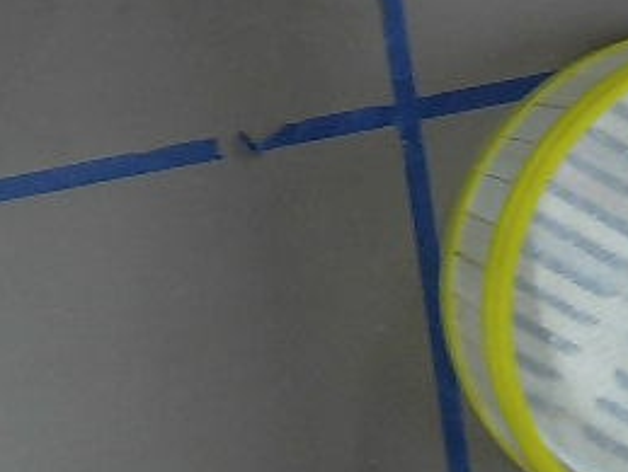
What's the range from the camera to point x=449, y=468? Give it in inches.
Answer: ~20.7 in.
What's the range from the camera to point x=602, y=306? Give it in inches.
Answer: ~19.9 in.
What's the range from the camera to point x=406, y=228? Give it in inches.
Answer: ~19.8 in.
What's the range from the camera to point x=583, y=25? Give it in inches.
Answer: ~19.8 in.
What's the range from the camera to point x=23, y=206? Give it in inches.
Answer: ~18.5 in.
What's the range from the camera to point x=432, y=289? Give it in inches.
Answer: ~20.1 in.
